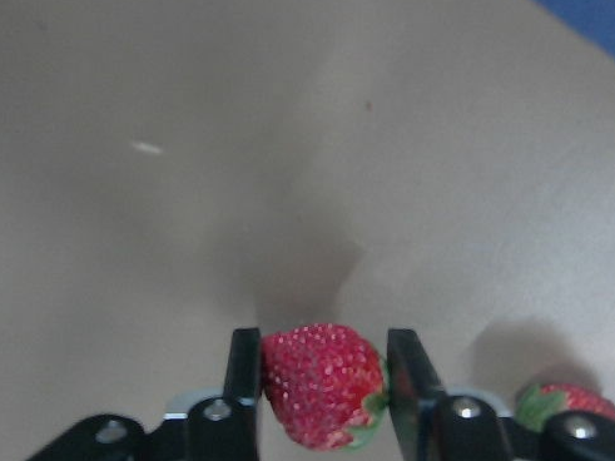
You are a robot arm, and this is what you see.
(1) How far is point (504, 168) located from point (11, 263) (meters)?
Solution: roughly 0.125 m
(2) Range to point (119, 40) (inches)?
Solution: About 4.6 in from the camera.
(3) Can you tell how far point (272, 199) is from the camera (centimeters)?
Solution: 14.2 cm.
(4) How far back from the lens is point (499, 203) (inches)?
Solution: 5.9 in, roughly.
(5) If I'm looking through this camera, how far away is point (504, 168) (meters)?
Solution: Somewhere near 0.144 m.
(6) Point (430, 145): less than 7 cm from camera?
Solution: Nope
